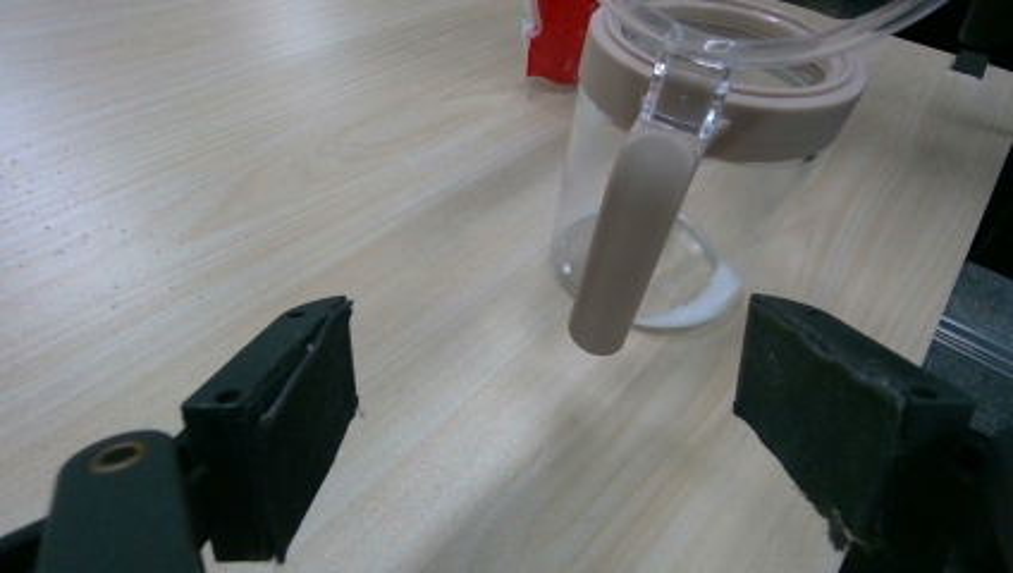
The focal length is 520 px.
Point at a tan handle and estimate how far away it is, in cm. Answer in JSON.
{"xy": [662, 149], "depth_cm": 11.5}
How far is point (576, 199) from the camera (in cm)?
17.9
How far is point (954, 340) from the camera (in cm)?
99.0
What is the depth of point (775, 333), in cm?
8.7
